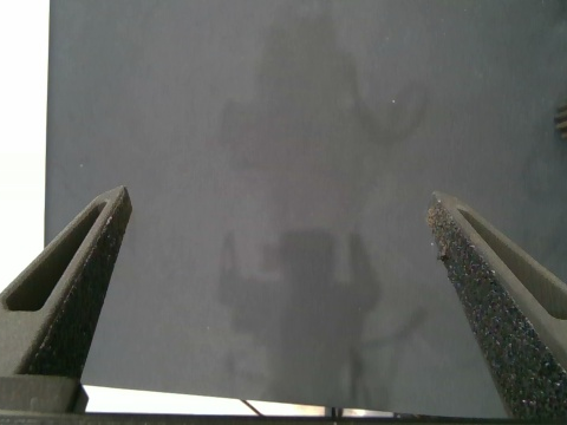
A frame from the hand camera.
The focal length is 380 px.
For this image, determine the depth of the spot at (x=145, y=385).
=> Approx. 33 centimeters
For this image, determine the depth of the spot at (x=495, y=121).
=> Approx. 32 centimeters
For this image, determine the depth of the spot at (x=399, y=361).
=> Approx. 32 centimeters
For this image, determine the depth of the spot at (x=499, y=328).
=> Approx. 9 centimeters
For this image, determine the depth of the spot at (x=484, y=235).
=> Approx. 11 centimeters
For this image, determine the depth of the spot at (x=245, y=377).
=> Approx. 33 centimeters
